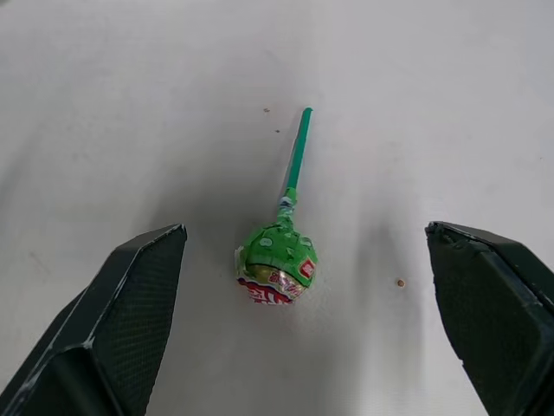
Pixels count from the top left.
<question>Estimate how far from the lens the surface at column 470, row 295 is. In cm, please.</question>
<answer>~7.7 cm.</answer>
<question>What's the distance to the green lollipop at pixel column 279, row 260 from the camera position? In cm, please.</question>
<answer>~9.9 cm.</answer>
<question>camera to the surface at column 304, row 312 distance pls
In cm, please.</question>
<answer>~11.0 cm.</answer>
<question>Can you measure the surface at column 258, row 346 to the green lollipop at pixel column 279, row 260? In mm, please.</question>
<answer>~28 mm.</answer>
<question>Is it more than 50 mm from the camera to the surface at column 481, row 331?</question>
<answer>Yes.</answer>
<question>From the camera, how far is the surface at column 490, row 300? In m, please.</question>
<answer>~0.069 m.</answer>
